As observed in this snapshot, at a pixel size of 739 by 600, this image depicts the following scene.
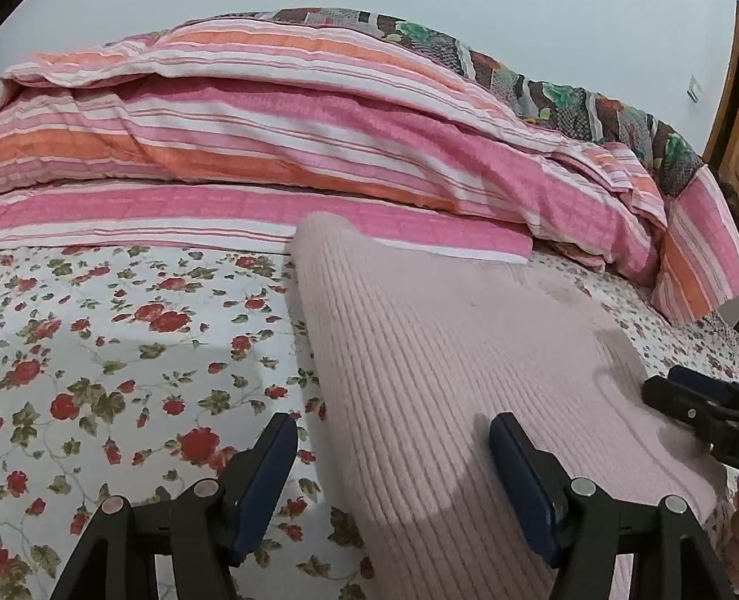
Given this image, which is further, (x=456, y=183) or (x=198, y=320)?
(x=456, y=183)

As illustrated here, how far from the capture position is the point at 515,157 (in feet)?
1.217

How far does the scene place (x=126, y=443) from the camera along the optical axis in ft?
0.376

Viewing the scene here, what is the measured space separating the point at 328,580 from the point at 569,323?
202 mm

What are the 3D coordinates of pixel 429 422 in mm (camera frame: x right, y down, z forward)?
(21, 44, 117)

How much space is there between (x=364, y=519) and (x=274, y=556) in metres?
0.037

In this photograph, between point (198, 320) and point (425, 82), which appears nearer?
point (198, 320)

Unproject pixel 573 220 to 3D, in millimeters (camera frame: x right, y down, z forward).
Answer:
(280, -116, 412)

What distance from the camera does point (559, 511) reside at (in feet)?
0.199

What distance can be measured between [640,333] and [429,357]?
36.1 cm

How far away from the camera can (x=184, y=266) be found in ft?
0.809

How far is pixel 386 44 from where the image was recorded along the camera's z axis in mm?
360

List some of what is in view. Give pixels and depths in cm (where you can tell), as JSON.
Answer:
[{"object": "dark patterned blanket", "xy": [506, 75], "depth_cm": 47.4}, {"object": "floral bedsheet", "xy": [88, 366]}, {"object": "pale pink ribbed knit garment", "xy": [453, 389], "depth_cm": 13.1}]

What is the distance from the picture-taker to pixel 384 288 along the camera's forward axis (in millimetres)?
187

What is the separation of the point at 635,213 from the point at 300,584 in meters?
0.649

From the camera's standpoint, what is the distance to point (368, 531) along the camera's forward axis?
0.095 meters

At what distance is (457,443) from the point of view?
0.359 feet

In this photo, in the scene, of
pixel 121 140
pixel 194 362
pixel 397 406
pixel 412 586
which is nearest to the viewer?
pixel 412 586
